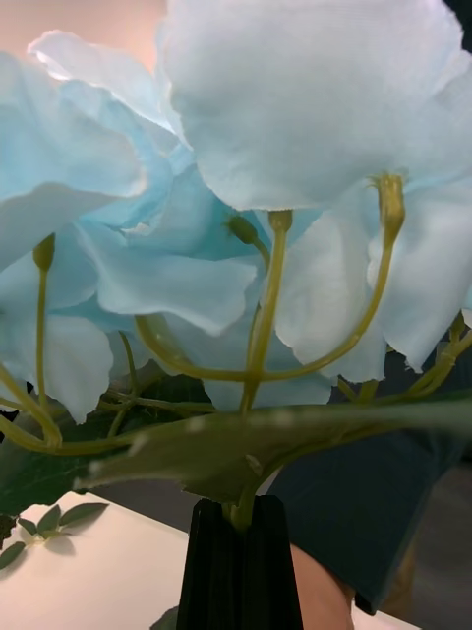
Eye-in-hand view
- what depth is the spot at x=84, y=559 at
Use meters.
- It's roughly 0.541 m from the lens.
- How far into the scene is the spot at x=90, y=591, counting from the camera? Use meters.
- It's about 0.499 m away.
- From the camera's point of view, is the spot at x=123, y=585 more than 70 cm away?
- no
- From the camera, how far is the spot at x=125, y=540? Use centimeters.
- It's 55.8 cm away.
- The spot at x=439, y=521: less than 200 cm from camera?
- yes
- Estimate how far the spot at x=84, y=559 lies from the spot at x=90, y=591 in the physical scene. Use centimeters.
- Estimated: 5.1 cm.
